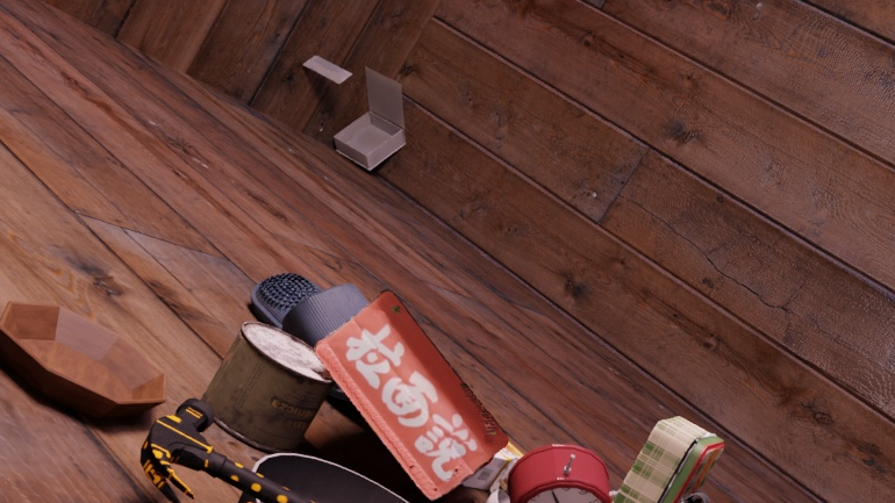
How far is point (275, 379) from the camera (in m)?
0.84
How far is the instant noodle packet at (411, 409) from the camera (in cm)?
95.6
